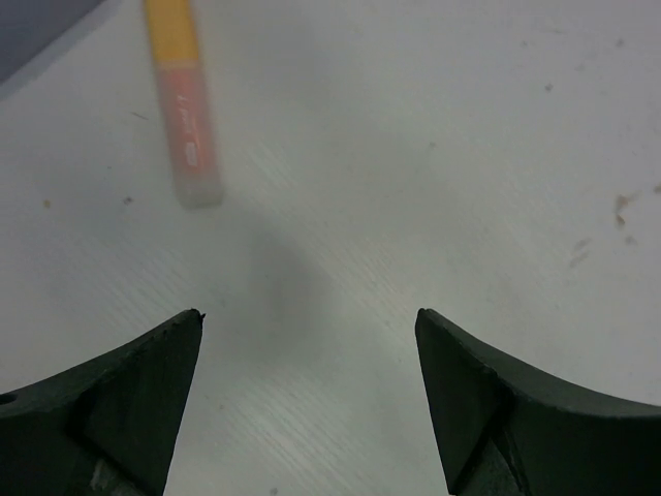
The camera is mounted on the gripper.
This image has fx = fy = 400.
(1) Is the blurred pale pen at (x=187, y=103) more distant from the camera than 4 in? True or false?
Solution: true
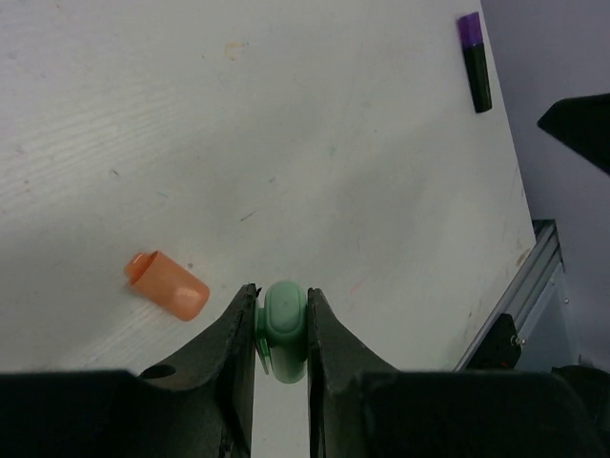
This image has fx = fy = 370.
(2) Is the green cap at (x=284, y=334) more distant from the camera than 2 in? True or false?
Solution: true
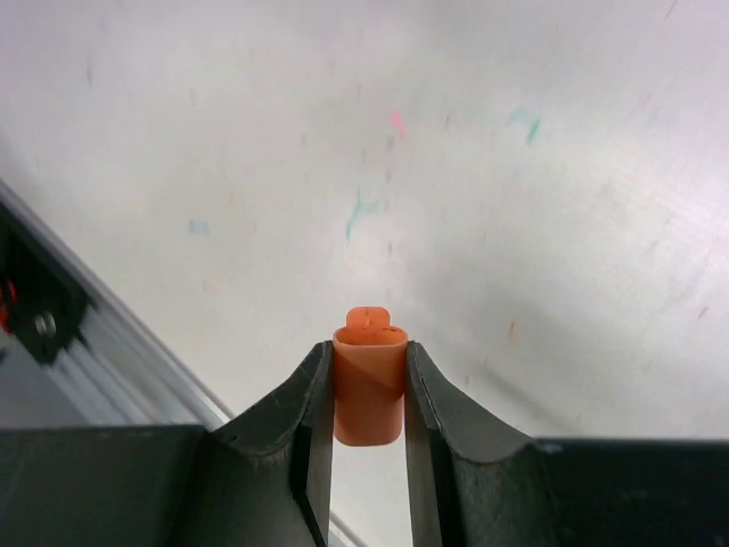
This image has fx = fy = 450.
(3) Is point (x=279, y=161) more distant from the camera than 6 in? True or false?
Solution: true
